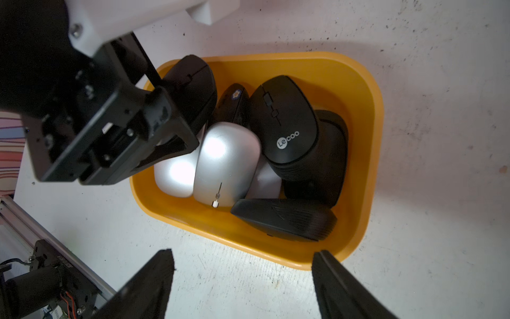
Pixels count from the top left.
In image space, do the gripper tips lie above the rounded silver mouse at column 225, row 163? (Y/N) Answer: N
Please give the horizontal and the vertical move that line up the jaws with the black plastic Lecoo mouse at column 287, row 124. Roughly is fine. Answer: 3cm to the right / 4cm up
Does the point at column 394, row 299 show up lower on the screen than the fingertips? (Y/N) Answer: Y
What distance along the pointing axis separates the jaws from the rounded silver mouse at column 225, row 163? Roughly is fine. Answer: 9cm
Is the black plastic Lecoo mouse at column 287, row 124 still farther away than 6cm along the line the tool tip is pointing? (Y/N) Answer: Y
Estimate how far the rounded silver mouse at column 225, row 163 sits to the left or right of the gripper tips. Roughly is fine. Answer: 2cm to the left
